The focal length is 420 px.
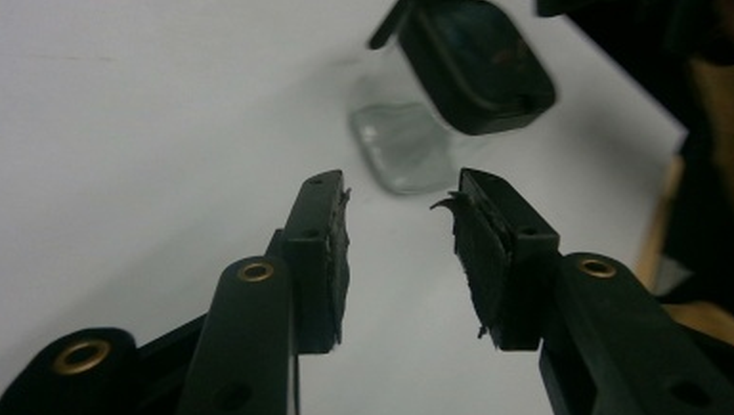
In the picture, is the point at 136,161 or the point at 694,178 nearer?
the point at 136,161

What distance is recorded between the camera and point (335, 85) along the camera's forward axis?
262 millimetres

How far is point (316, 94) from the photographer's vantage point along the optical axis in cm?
25.3

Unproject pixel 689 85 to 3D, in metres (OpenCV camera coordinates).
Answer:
(0.333, -0.127, 0.421)

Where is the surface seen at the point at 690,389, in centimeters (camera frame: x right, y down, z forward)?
(4.0, 2.2, 5.0)

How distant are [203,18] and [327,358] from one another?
0.208 metres

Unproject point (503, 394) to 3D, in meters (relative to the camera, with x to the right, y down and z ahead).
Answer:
(0.069, 0.094, 0.206)

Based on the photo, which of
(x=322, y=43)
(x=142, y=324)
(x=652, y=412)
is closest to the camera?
(x=652, y=412)

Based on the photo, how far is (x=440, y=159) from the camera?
264mm

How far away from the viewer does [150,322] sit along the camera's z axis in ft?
0.551

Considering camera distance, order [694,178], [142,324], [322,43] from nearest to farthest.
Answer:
[142,324] → [322,43] → [694,178]

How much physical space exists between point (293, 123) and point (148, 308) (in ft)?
0.400

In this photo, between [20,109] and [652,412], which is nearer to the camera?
[652,412]

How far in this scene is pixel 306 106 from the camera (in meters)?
0.246

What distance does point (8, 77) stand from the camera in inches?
7.62

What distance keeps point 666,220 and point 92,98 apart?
390mm

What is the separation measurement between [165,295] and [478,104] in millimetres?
162

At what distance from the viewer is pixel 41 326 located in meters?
0.155

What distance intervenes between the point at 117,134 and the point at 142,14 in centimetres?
8.3

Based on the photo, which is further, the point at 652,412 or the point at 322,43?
the point at 322,43

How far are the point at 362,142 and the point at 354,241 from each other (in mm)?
65

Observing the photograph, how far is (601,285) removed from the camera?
0.221ft

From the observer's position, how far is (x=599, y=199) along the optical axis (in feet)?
0.984
